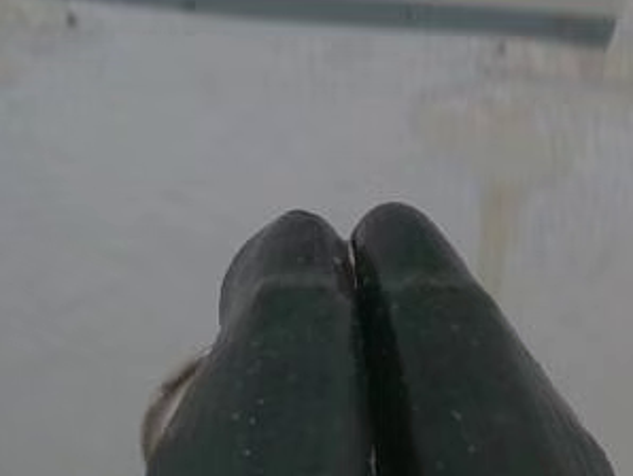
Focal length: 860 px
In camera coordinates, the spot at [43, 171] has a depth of 41.8 cm.
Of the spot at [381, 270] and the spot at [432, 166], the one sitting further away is the spot at [432, 166].
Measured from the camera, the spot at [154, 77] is 37.6 cm away.
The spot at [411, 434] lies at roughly 6.4 cm from the camera.
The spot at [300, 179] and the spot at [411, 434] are 32.0 cm apart.
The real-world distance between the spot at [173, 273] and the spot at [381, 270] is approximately 35.5 cm.
